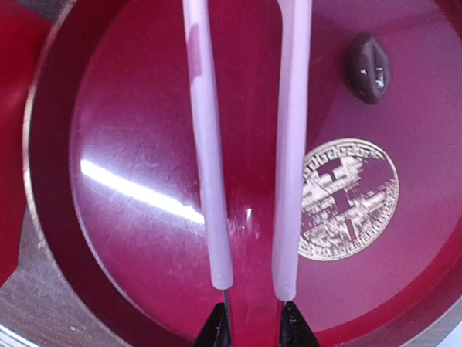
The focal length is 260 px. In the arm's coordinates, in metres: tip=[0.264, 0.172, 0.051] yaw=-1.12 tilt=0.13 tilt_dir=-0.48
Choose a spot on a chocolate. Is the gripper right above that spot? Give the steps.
Chocolate: pixel (366, 59)
Where the gripper would land: (246, 257)
Error right in the image: about 0.053 m
Error up in the image: about 0.094 m
Image right, in the arm's axes = (cos(yaw), sin(yaw)) = (cos(-1.12), sin(-1.12)) = (0.436, -0.900)
Image up, in the arm's axes = (-sin(yaw), cos(yaw)) = (0.900, 0.436)
Move = error right * image right + error up * image up = 0.053 * (0.436, -0.900) + 0.094 * (0.900, 0.436) = (0.108, -0.007) m
New position = tip + move = (0.264, 0.172) + (0.108, -0.007) = (0.372, 0.165) m
Length of the move = sqrt(0.108^2 + (-0.007)^2) = 0.108 m
Lined up (within 0.02 m)? 0.108 >= 0.02, so no
